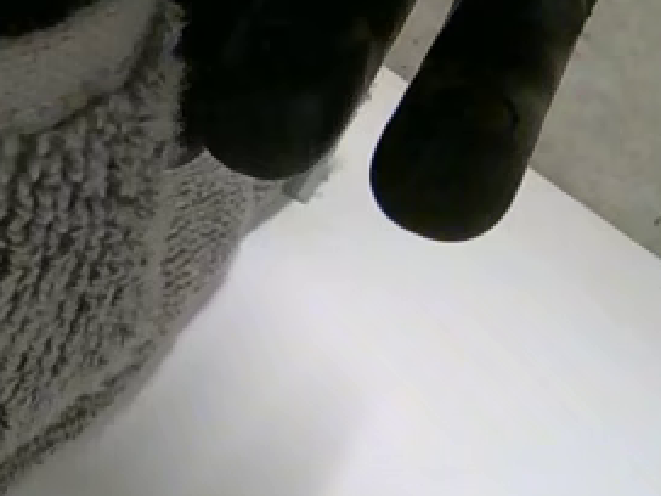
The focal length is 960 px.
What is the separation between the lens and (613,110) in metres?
0.635

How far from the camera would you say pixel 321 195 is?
0.479m

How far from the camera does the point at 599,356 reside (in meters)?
0.494

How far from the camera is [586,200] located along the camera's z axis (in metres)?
0.653

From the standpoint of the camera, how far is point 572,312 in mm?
518

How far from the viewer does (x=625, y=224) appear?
0.652 m
